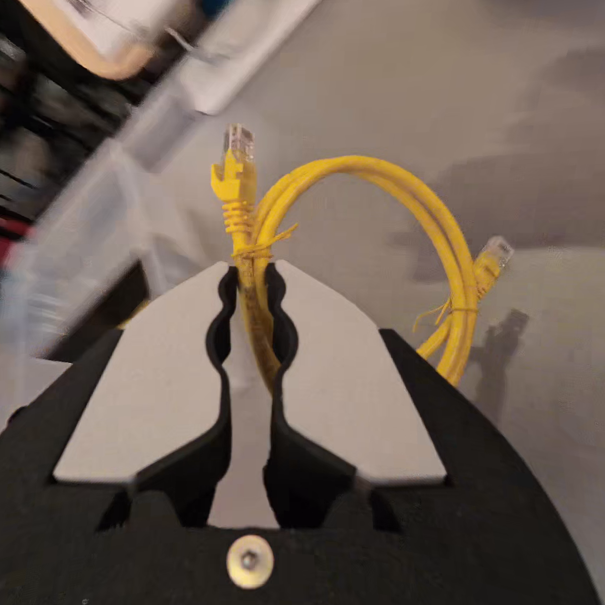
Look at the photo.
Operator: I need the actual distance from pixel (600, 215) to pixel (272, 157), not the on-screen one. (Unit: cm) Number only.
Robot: 28.0
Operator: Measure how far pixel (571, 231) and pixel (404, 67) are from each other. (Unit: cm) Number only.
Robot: 21.0
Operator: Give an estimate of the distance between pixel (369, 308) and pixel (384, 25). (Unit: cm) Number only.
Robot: 29.3
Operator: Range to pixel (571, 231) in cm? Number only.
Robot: 24.3
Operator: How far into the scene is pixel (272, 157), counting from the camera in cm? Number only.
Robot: 40.3
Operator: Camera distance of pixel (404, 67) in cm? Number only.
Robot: 35.1
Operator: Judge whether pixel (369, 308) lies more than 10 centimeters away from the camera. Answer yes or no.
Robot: yes
